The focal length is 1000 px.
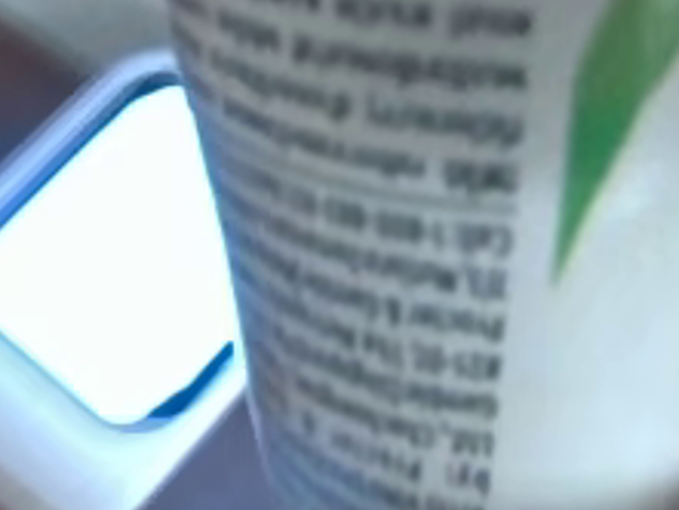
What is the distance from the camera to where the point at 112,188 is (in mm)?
284

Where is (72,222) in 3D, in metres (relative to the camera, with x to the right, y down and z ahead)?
(-0.071, -0.009, 0.279)

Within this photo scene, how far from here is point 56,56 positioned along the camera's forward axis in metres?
0.375

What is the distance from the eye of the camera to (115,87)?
0.291m

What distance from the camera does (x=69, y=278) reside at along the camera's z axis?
27.5 cm

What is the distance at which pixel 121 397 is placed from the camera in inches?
10.68

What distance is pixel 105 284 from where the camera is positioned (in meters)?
0.277

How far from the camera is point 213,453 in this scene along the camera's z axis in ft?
1.127

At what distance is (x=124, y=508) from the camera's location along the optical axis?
0.902ft

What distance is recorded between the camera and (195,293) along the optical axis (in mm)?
283
